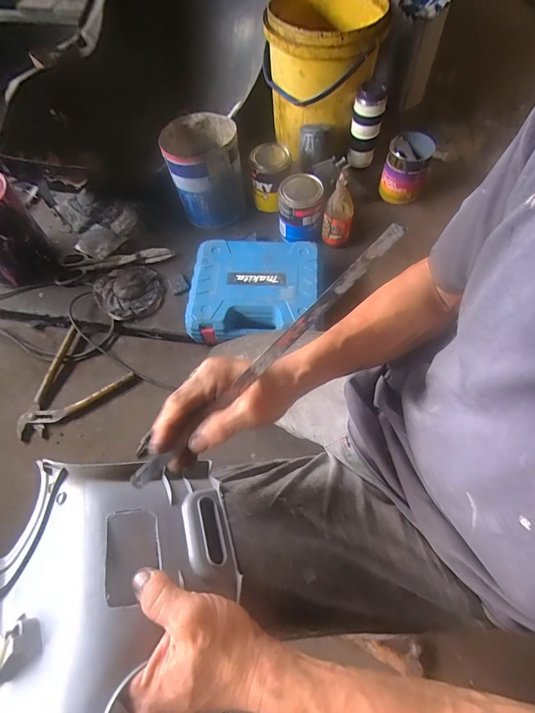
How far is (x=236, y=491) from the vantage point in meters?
0.351

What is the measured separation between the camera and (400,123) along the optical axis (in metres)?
1.071

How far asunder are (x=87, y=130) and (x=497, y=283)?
122.7cm

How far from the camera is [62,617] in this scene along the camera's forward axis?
24.4 centimetres

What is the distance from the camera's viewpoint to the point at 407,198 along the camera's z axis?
887 mm

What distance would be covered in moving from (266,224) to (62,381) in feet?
1.962

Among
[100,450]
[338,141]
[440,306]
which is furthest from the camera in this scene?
[338,141]

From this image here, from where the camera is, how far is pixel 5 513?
638 millimetres

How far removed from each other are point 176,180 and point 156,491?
0.725 metres

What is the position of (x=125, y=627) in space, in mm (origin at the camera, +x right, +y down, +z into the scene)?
(-95, 180, 239)

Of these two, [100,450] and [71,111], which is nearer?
[100,450]

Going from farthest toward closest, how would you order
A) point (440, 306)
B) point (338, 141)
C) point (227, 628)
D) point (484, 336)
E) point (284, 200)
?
point (338, 141), point (284, 200), point (440, 306), point (484, 336), point (227, 628)

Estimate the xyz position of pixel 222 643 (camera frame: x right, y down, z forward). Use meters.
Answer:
(-0.029, 0.187, 0.233)

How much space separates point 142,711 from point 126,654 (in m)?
0.031

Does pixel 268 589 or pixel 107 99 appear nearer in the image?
pixel 268 589

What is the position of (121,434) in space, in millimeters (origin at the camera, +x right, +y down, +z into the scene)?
(-291, 154, 712)

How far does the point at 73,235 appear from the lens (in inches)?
35.87

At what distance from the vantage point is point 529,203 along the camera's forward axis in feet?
0.766

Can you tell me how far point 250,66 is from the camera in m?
0.926

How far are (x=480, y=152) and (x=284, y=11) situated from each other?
582mm

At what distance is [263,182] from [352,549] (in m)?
0.786

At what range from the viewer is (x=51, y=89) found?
838 millimetres

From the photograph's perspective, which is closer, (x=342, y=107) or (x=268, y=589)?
(x=268, y=589)
